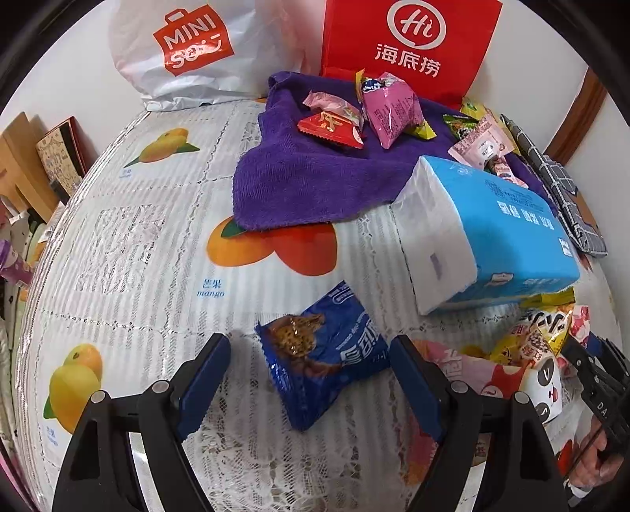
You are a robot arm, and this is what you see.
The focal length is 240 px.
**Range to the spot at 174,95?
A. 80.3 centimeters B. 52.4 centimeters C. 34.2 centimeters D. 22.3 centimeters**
D. 22.3 centimeters

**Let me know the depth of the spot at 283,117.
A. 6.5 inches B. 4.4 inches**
A. 6.5 inches

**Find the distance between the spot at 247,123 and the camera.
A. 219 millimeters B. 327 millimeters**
A. 219 millimeters

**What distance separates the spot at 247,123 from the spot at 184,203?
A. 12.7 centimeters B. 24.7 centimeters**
A. 12.7 centimeters

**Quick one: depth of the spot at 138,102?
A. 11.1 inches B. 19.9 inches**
A. 11.1 inches

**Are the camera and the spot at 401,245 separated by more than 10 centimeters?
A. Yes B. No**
A. Yes

